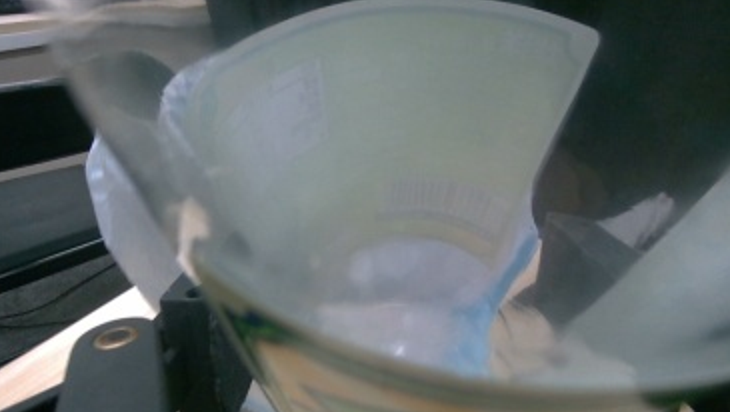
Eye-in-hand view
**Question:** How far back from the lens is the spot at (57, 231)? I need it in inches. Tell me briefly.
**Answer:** Looking through the camera, the spot at (57, 231) is about 36.9in away.

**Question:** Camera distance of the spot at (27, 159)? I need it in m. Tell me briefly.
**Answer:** In camera coordinates, the spot at (27, 159) has a depth of 0.816m.

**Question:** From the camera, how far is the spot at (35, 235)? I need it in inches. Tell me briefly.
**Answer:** The depth of the spot at (35, 235) is 36.2in.

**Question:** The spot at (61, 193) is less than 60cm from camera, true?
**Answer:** Nope.

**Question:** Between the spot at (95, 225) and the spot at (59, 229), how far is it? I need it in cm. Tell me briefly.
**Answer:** Between the spot at (59, 229) and the spot at (95, 225), the distance is 6.8cm.

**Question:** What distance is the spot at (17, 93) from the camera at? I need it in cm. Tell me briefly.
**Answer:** The spot at (17, 93) has a depth from the camera of 71.0cm.

